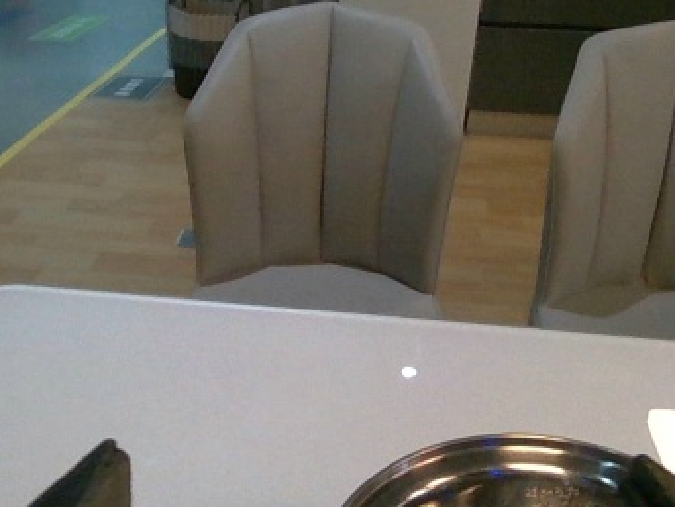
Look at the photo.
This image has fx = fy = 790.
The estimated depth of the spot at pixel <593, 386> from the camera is 28 inches.
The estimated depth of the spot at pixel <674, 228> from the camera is 56 inches.
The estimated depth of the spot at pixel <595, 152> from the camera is 52 inches.
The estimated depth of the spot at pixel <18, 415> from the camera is 26 inches.
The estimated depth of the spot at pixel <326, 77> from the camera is 53 inches.
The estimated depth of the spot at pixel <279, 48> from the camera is 52 inches.
